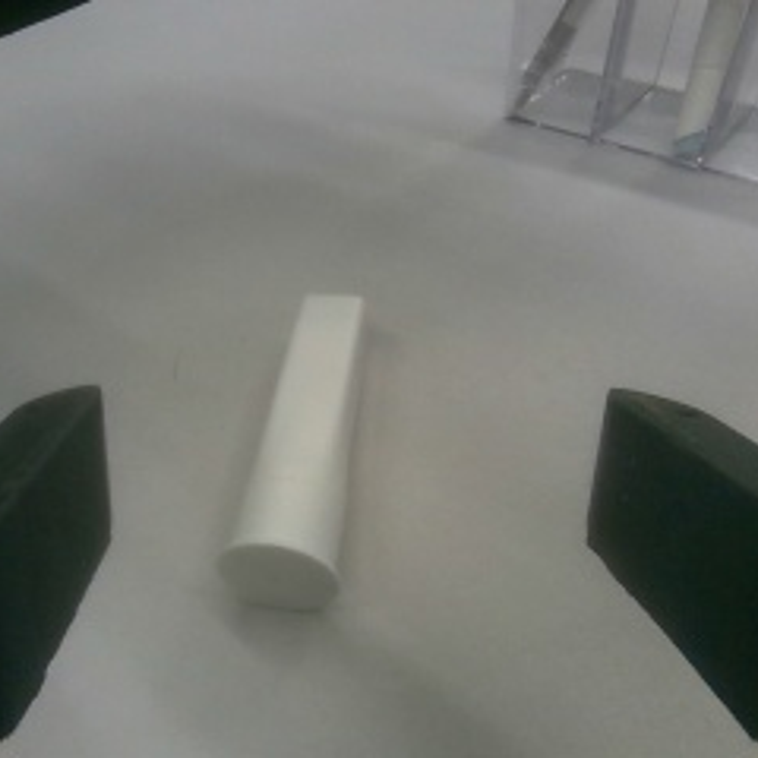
<question>What's the actual width across the tube near x=304, y=459?</question>
<answer>Looks like 2.2 centimetres.</answer>
<question>Depth reading at the organizer near x=727, y=96?</question>
<answer>Estimated at 23.6 centimetres.</answer>
